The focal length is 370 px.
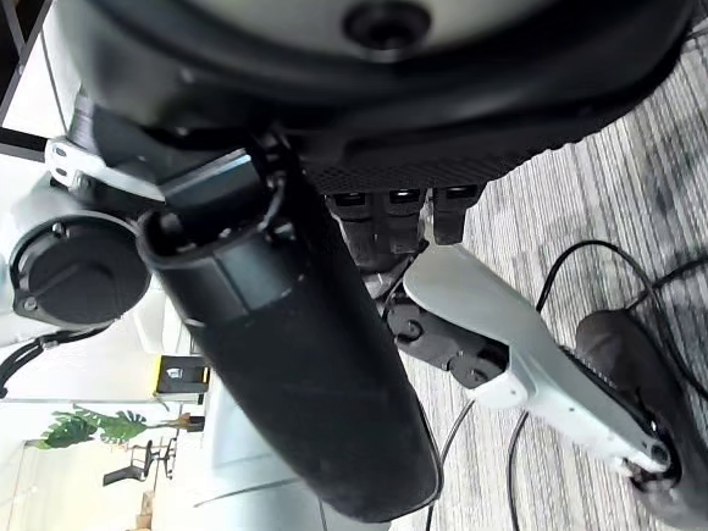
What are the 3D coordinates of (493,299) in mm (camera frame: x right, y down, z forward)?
(105, 26, 275)

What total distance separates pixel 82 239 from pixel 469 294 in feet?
0.82

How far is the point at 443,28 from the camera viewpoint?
0.158 ft

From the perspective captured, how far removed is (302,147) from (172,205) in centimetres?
2.5

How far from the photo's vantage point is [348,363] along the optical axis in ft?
0.25

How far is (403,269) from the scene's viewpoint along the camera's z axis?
0.25 metres

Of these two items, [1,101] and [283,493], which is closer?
[283,493]

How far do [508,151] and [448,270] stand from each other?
0.674ft

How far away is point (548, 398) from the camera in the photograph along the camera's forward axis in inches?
11.26

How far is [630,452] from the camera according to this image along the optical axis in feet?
1.00

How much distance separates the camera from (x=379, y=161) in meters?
0.07

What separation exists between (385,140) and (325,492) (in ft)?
0.27

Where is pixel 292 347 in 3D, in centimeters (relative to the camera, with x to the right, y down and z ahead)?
(-1.2, 1.6, 7.0)

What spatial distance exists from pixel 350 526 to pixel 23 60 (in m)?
0.65

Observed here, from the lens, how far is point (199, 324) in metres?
0.07

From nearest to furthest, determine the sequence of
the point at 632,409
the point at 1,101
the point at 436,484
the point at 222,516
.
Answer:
1. the point at 436,484
2. the point at 222,516
3. the point at 632,409
4. the point at 1,101

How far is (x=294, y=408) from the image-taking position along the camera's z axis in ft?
0.25

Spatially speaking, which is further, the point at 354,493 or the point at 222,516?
the point at 222,516

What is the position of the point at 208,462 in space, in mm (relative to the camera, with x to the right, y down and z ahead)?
(-68, 91, 169)

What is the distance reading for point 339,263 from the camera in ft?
0.25

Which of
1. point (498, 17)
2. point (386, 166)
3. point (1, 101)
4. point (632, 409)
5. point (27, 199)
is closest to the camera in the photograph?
point (498, 17)

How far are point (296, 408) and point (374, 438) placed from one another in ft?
0.07
